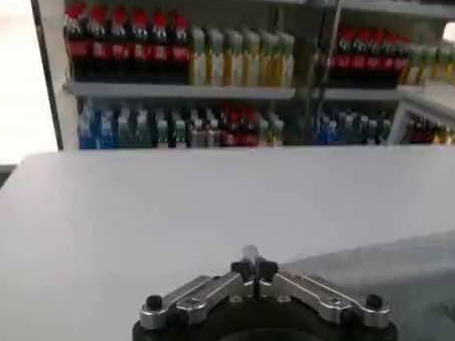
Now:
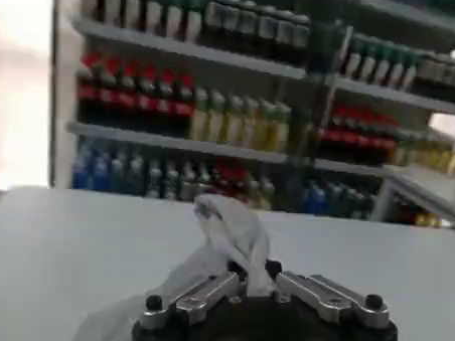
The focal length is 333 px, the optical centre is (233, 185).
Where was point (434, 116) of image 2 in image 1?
[449, 25]
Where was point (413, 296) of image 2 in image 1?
[448, 214]
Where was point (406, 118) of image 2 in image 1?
[418, 32]
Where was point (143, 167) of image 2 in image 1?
[149, 121]
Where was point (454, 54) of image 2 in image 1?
out of view
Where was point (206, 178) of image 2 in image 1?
[215, 124]
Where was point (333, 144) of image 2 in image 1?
[342, 71]
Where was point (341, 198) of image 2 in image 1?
[354, 127]
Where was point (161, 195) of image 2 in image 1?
[172, 147]
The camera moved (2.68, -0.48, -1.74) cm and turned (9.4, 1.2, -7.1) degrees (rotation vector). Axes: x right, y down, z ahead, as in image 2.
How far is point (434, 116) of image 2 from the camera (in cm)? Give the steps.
Match in image 1: (449, 25)
Lens distortion: small
Without the rotation = (449, 25) rotated by (-9.4, -1.2, 7.1) degrees = (441, 114)
Disparity in x = 441 - 434 = 7 px, too small to triangulate
Estimated depth ≈ 194.1 cm
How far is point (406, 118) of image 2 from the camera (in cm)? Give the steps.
Match in image 1: (418, 32)
Lens distortion: small
Without the rotation = (418, 32) rotated by (-9.4, -1.2, 7.1) degrees = (413, 117)
Disparity in x = 413 - 406 = 7 px, too small to triangulate
Estimated depth ≈ 191.1 cm
